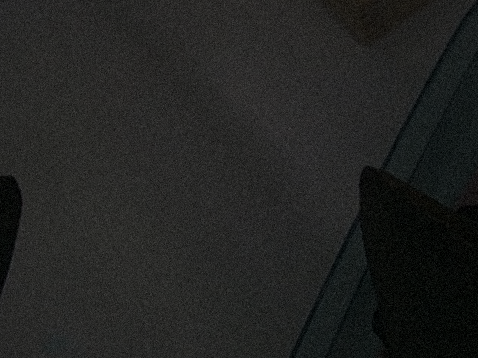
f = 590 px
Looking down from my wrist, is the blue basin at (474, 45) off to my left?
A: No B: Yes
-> A
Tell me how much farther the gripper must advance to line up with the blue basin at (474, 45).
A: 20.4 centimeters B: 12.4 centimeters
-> B
